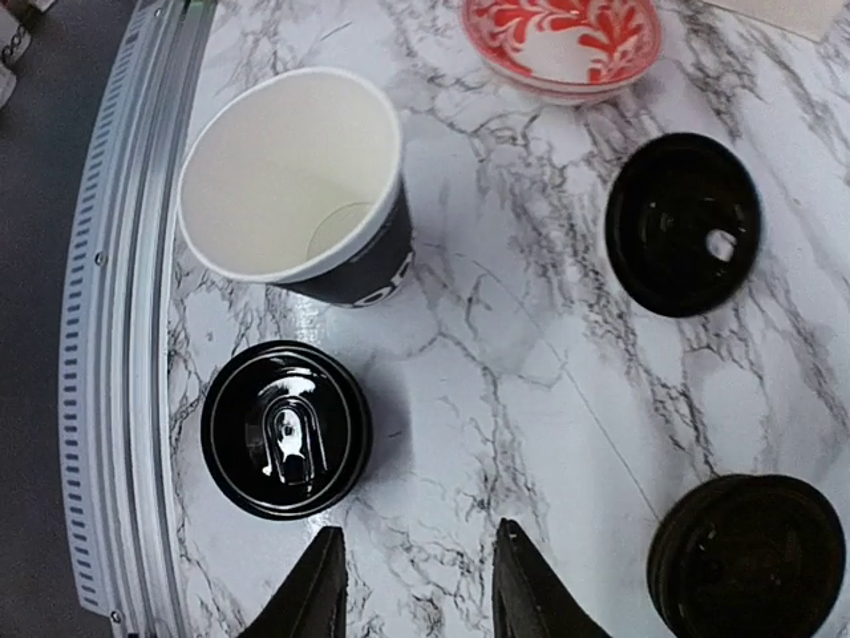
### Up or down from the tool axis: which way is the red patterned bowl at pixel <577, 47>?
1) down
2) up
2)

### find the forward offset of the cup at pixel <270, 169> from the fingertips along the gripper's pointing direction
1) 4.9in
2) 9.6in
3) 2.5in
1)

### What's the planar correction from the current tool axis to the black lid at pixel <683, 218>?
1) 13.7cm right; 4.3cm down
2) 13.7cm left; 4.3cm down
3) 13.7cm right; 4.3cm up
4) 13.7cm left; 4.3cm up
3)

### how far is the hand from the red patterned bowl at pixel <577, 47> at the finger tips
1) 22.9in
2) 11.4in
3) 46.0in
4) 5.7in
2)

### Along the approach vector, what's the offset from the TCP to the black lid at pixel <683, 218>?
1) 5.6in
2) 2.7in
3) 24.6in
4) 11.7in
1)

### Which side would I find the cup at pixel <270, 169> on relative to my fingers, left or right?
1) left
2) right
1)

